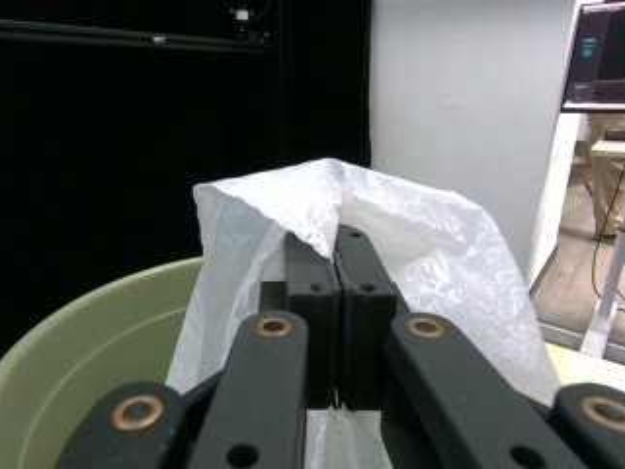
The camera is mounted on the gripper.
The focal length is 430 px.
Q: Compute the depth of pixel (79,393) in camera coordinates. (in cm) Roughly is fine. Say it as you would aloud.
A: twenty-one centimetres
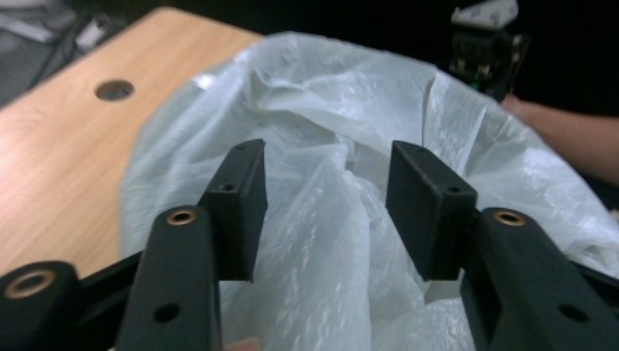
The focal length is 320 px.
Q: Compute the depth of pixel (18,70) in camera coordinates. (in cm) Roughly is fine. Say it as you would aloud.
A: one hundred thirty-two centimetres
